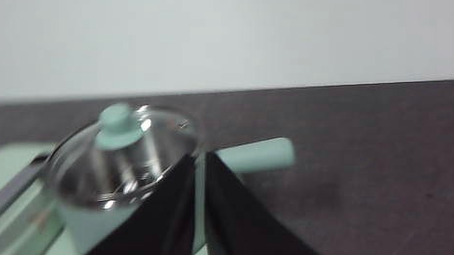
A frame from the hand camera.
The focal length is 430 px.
How far left or right should I steer the arm to line up with the lid? Use centimeters.
Answer: 9.4 centimeters left
In gripper-forward terms, how far away is the lid from the tips? Use centimeters.
Answer: 28.9 centimeters
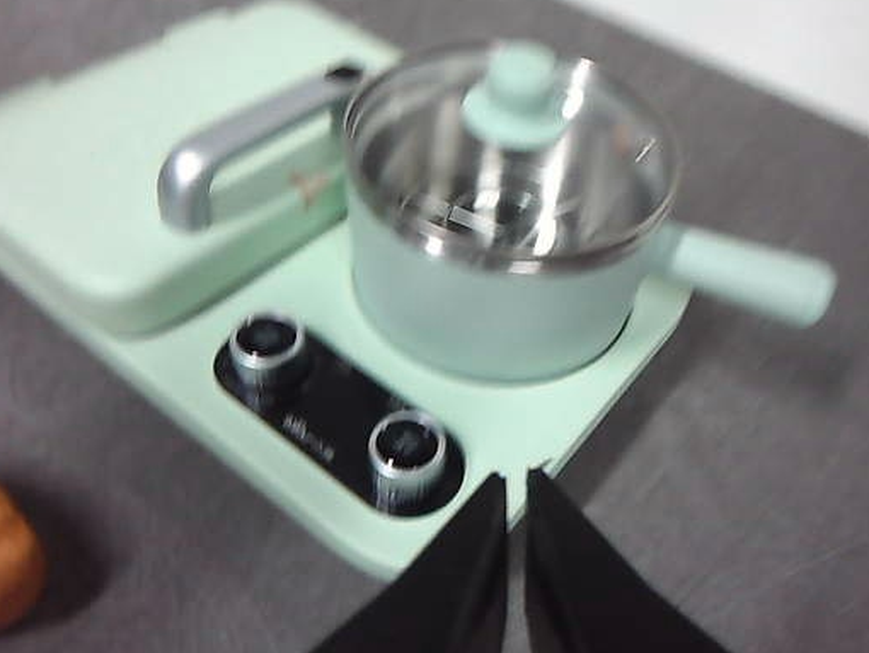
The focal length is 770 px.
How far left or right should I steer the arm to line up with the chrome handle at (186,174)? Use centimeters.
Answer: 15.0 centimeters left
In gripper-forward terms, how far away is the chrome handle from the tips? Use centimeters.
Answer: 24.9 centimeters
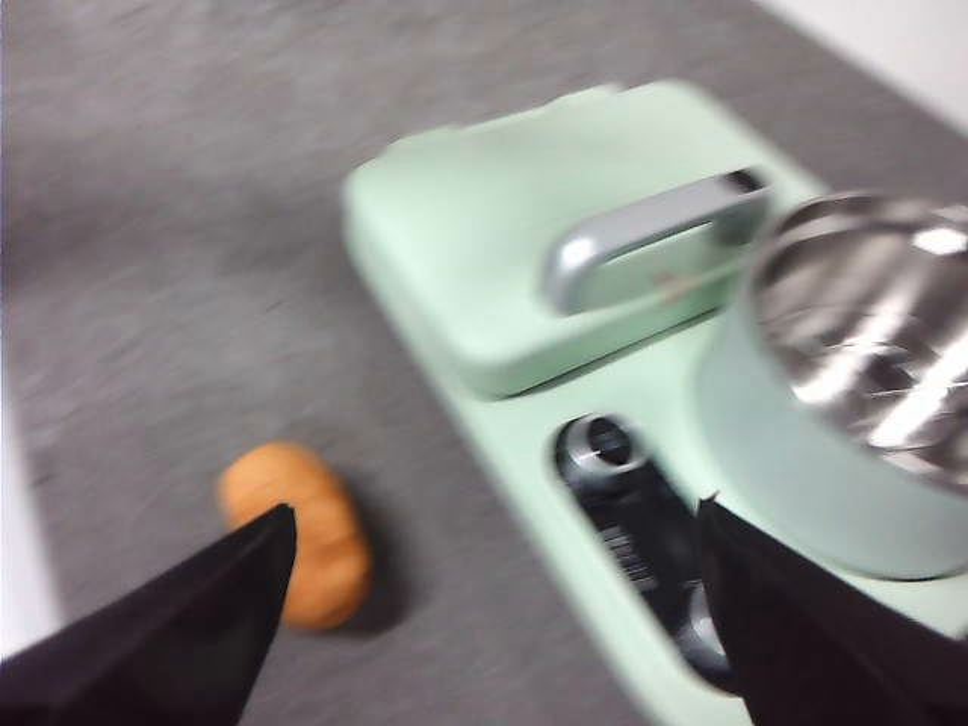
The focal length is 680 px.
How far left or right should I steer the arm to line up with the chrome handle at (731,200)? Use centimeters.
Answer: 11.5 centimeters right
In gripper-forward terms, how far away is the chrome handle from the tips? Use centimeters.
Answer: 23.6 centimeters
